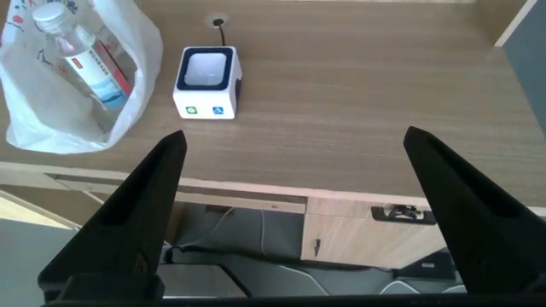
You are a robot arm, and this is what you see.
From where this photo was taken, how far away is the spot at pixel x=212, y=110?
Around 45.7 centimetres.
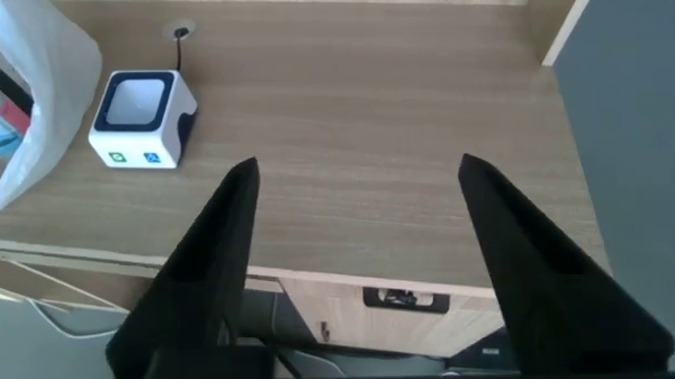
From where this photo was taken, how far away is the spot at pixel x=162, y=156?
Around 42.7 centimetres.
